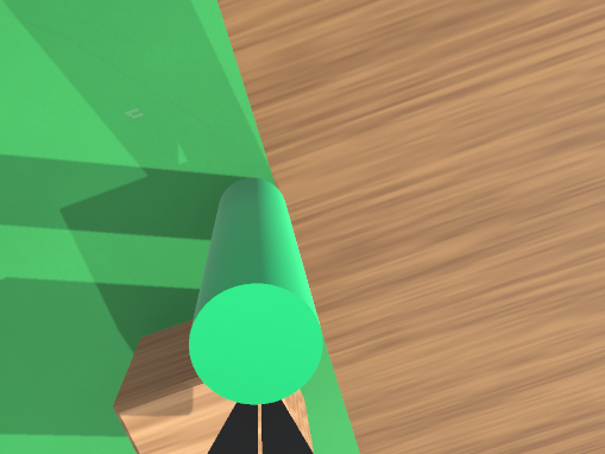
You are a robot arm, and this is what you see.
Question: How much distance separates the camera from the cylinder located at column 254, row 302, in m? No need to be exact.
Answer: ~0.08 metres

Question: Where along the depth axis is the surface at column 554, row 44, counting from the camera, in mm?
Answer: ~160 millimetres

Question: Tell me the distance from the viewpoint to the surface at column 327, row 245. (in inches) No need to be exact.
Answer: ~7 inches

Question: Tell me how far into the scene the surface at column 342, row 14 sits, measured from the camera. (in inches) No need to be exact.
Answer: ~6 inches

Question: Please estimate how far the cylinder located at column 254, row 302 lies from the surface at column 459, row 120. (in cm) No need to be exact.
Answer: ~11 centimetres

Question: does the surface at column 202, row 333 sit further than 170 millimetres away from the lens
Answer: no

